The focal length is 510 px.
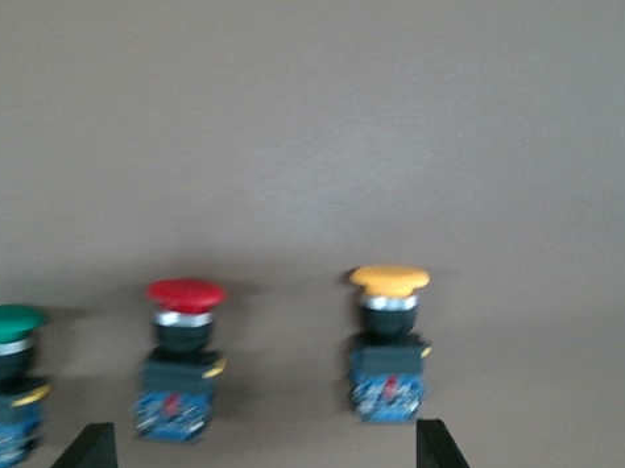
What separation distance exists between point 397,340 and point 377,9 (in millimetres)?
179

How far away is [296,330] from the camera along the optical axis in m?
0.282

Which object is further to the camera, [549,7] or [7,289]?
[549,7]

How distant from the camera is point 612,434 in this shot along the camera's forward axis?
299 mm

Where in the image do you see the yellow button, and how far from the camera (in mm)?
(390, 342), 267 mm

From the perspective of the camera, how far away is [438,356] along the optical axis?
289 mm

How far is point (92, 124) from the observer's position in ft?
0.881

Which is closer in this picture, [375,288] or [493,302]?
[375,288]

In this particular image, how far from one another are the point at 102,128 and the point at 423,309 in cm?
20.1

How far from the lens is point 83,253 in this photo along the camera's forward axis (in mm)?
270

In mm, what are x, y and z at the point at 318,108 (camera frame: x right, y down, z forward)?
(3, -68, 279)

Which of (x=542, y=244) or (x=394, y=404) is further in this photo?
(x=542, y=244)

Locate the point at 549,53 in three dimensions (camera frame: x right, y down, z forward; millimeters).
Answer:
(132, -101, 289)

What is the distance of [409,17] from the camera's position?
0.924ft

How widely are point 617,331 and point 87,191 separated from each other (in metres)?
0.309

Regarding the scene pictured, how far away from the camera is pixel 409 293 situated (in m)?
0.263

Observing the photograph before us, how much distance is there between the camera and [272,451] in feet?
0.922
